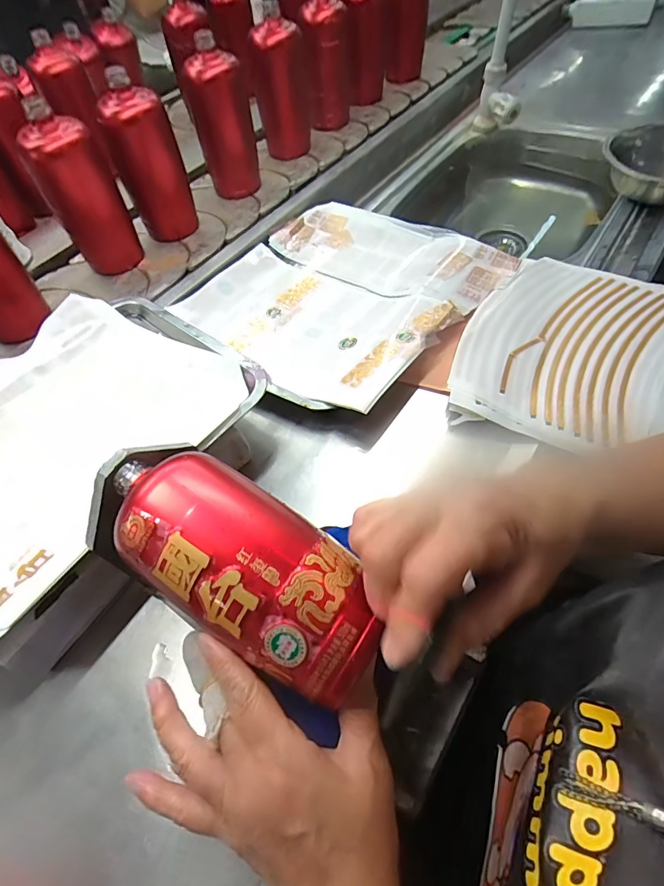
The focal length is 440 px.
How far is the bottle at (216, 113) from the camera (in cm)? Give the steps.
Opposite edges: (200, 29), (240, 199)
Actual size ≈ 26.4 cm
Size in the image = √((240 − 200)² + (199 − 29)²) = 175 px
Distance = focal length × actual size / size in the image = 440 × 26.4 / 175 = 66.4 cm
